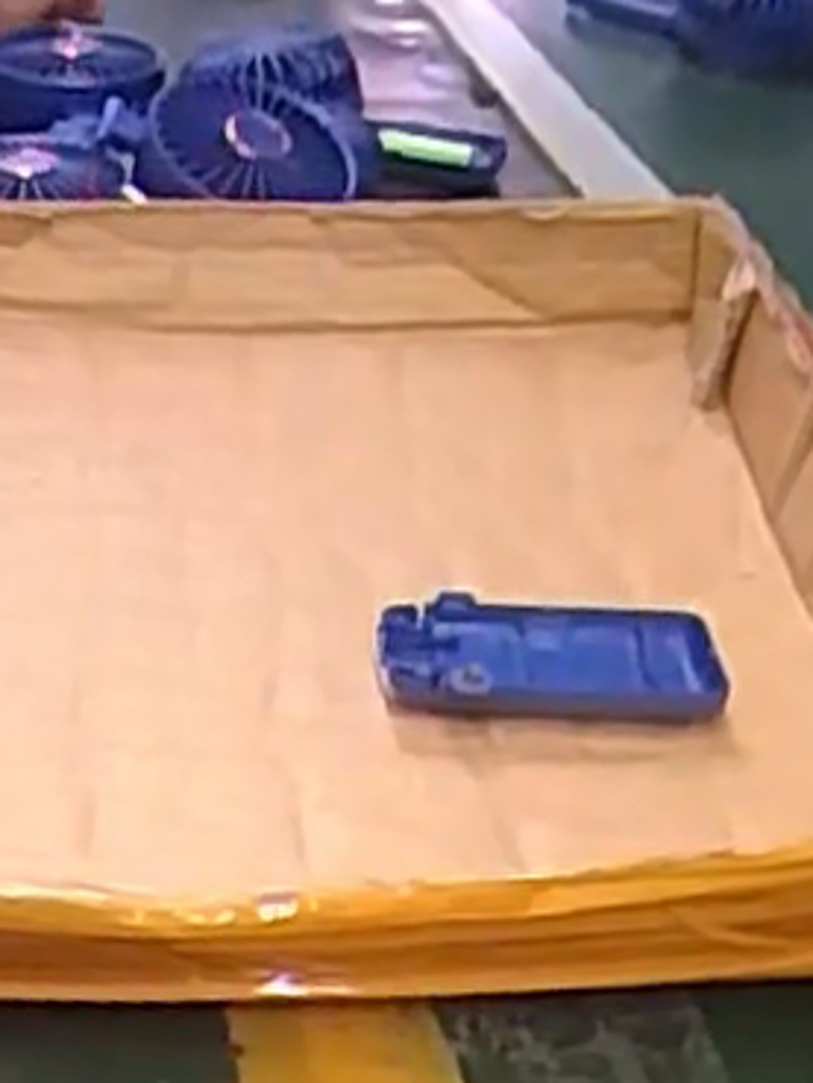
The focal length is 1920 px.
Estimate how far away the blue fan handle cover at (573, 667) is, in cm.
55.0
